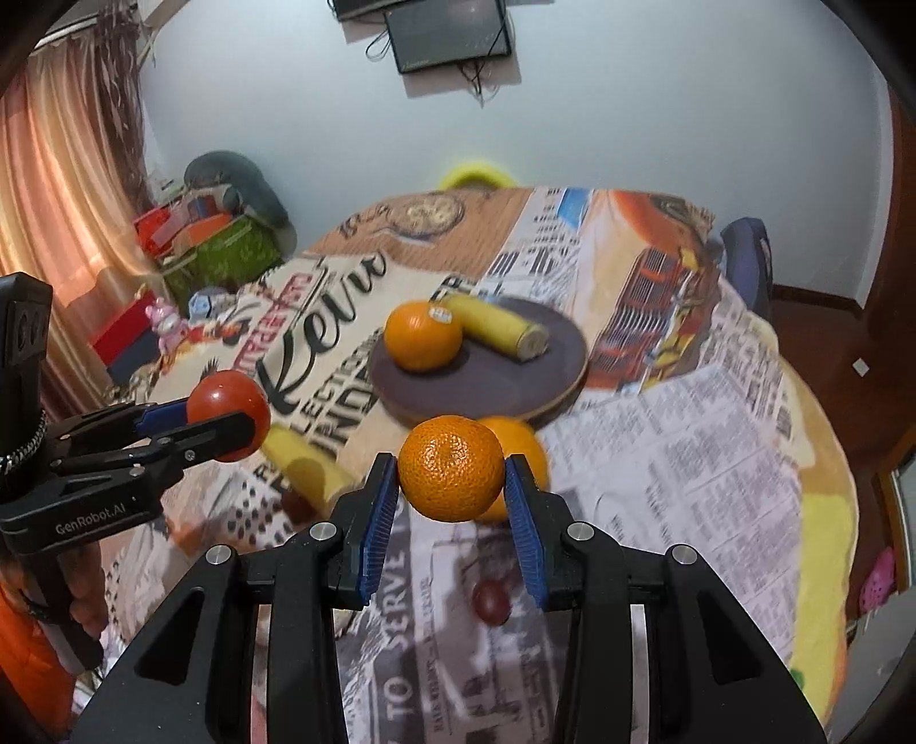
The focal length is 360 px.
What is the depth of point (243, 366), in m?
0.371
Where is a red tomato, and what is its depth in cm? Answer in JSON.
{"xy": [227, 391], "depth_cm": 15.1}
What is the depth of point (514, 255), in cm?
44.9
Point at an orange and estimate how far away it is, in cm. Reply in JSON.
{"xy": [450, 460], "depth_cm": 10.8}
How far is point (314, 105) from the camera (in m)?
1.030
